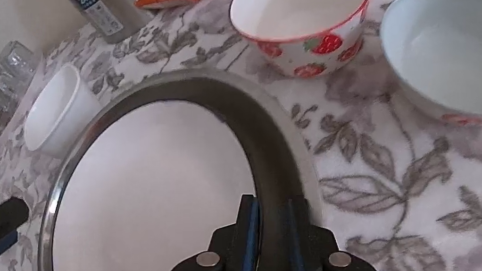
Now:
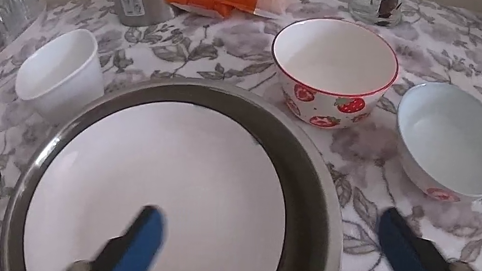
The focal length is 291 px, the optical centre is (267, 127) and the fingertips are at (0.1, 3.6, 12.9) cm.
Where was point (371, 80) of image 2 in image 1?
[344, 10]
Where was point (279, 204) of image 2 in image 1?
[251, 182]
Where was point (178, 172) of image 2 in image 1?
[168, 171]
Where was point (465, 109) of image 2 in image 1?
[466, 9]
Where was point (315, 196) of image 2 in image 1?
[289, 162]
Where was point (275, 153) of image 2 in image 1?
[244, 125]
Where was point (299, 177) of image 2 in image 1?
[275, 144]
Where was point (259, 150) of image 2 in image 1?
[224, 128]
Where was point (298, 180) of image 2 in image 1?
[276, 147]
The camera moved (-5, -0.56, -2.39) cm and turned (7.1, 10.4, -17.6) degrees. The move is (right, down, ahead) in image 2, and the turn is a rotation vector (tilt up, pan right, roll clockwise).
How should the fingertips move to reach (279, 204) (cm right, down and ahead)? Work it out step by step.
Match in image 1: (251, 182)
Lens distortion: small
Corrected for the turn = (251, 182) rotated by (-7.1, -10.4, 17.6) degrees = (173, 206)
Disparity in x = 173 − 279 = -106 px
Pixels from centre = 173 − 267 = -94 px
Depth = (focal length × move right − pixels from centre × move ahead) / disparity = (291 × (-5) − (-94) × (-2.39)) / (-106) = (-1455 − 224.66) / (-106) = -1679.66 / (-106) = 15.8 cm
Right of the camera = (x − centre x) × depth / focal length = (279 − 267) × 15.8 / 291 = 0.7 cm
Down from the camera = (y − centre y) × depth / focal length = (204 − 127) × 15.8 / 291 = 4.2 cm
From the fingertips = (right, down, depth) − fingertips = (0.7, 4.2, 15.8) − (0.1, 3.6, 12.9) = (0.6, 0.6, 2.9) cm
Would closing now pinch that exact spot? no
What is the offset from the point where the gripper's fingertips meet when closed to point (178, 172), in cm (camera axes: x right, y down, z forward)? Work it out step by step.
Match in image 1: (168, 171)
Lens distortion: small
Corrected for the turn = (168, 171) rotated by (-7.1, -10.4, 17.6) degrees = (86, 169)
Disparity in x = 86 − 178 = -92 px
Pixels from centre = 86 − 267 = -181 px
Depth = (focal length × move right − pixels from centre × move ahead) / disparity = (291 × (-5) − (-181) × (-2.39)) / (-92) = (-1455 − 432.59) / (-92) = -1887.59 / (-92) = 20.5 cm
Right of the camera ≈ -6.6 cm
Down from the camera ≈ 3.3 cm
From the fingertips = (right, down, depth) − fingertips = (-6.6, 3.3, 20.5) − (0.1, 3.6, 12.9) = (-6.7, -0.3, 7.6) cm
Would closing now pinch that exact spot? no
